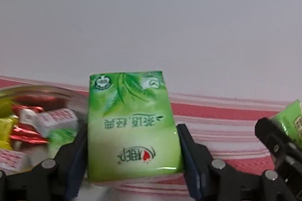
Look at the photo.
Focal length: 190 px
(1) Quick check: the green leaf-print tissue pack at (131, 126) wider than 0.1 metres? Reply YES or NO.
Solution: NO
